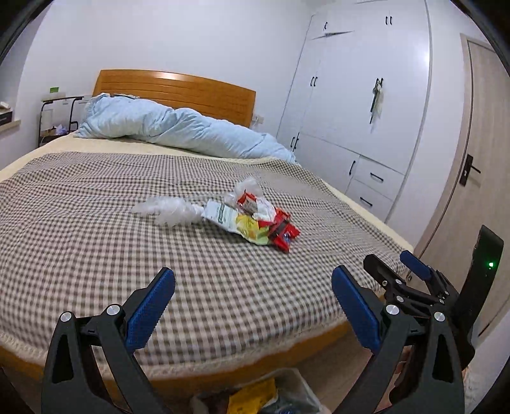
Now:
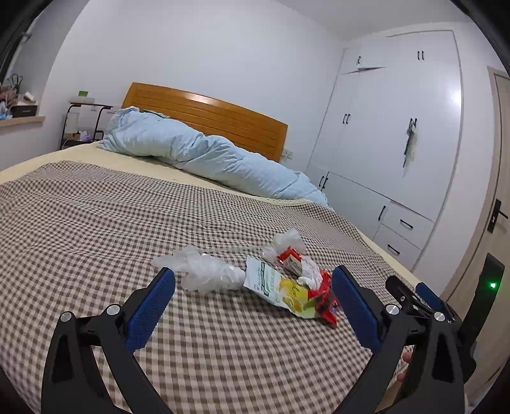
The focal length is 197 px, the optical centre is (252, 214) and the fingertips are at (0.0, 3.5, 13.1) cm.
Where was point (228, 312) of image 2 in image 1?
[191, 239]
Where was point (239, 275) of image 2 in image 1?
[199, 209]
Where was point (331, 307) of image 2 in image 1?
[284, 237]
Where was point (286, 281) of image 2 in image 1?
[242, 216]
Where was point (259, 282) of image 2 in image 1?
[217, 215]
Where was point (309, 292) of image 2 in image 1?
[260, 222]
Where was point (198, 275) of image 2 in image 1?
[165, 210]
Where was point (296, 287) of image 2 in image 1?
[251, 221]
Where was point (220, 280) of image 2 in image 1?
[183, 211]
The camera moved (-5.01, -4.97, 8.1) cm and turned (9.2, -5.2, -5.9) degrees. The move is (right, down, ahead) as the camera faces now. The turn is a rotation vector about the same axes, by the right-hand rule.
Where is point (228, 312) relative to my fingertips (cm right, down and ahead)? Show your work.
Same point in image 1: (191, 239)
Lens distortion: too large to triangulate
Estimated depth ≈ 24.8 cm
Right of the camera ≈ -3.3 cm
Down from the camera ≈ 13.7 cm
From the fingertips = (right, down, depth) - fingertips = (-3.3, 13.7, 24.8) - (0.0, 3.5, 13.1) = (-3.3, 10.2, 11.7) cm
Between the fingers? no
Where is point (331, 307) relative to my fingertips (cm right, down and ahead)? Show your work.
Same point in image 1: (284, 237)
Lens distortion: too large to triangulate
Estimated depth ≈ 30.0 cm
Right of the camera ≈ 14.1 cm
Down from the camera ≈ 16.5 cm
From the fingertips = (right, down, depth) - fingertips = (14.1, 16.5, 30.0) - (0.0, 3.5, 13.1) = (14.1, 13.0, 16.9) cm
Between the fingers? no
